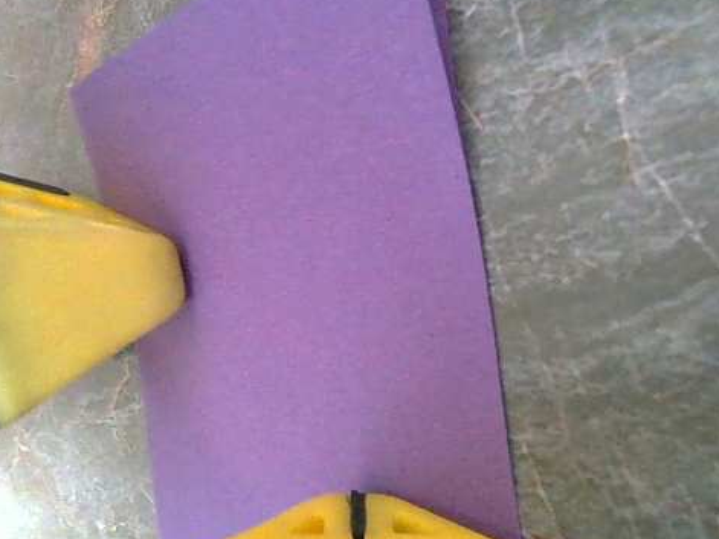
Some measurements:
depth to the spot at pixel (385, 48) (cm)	7.7
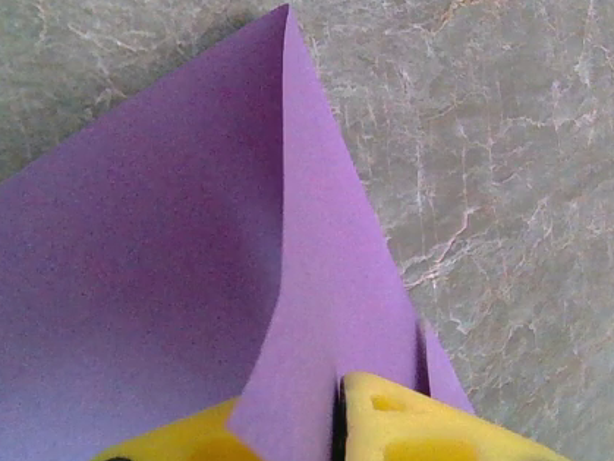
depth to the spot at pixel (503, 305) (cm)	20.5
